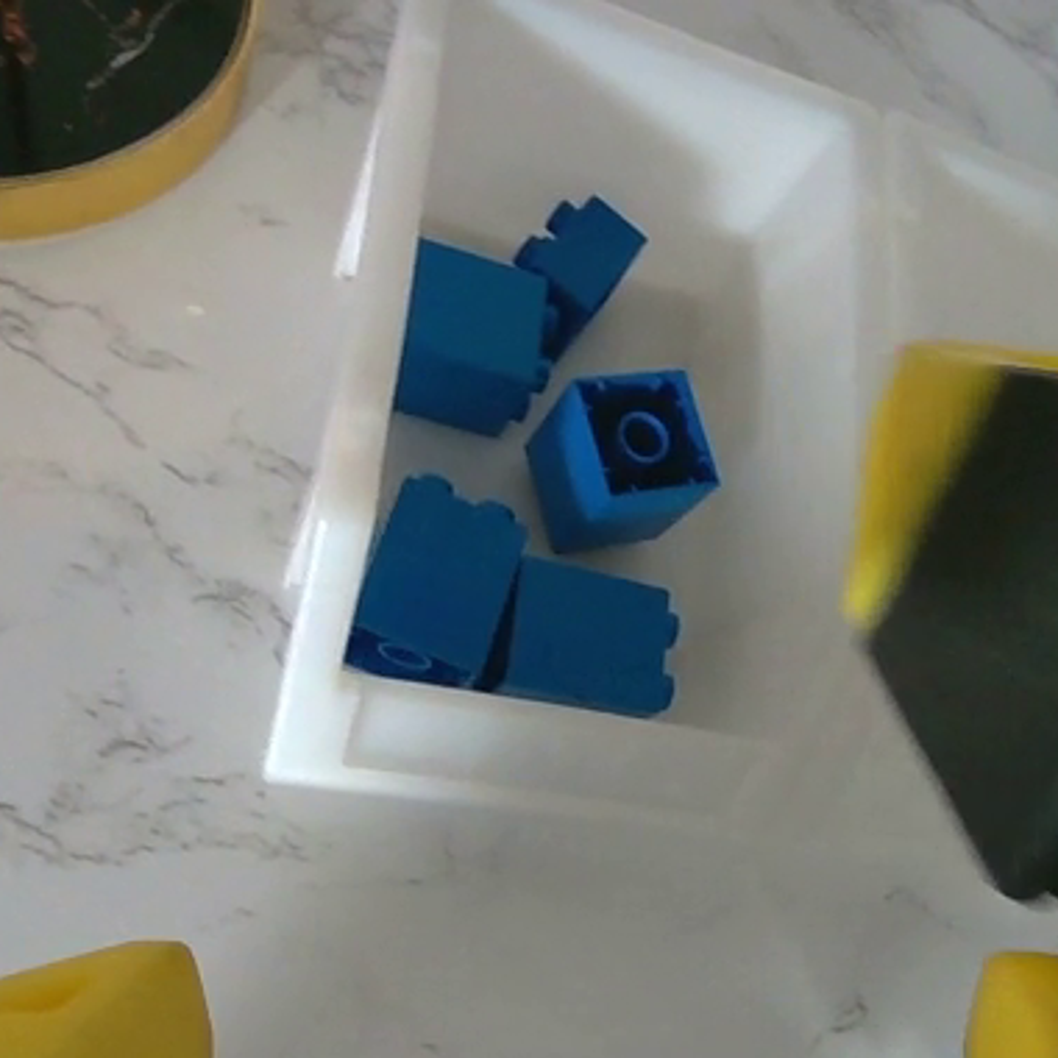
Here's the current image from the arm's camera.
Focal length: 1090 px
Does a 8 centimeters opening suffice to grasp the blue lego brick at (622,452) across its width? Reply YES or NO.
YES.
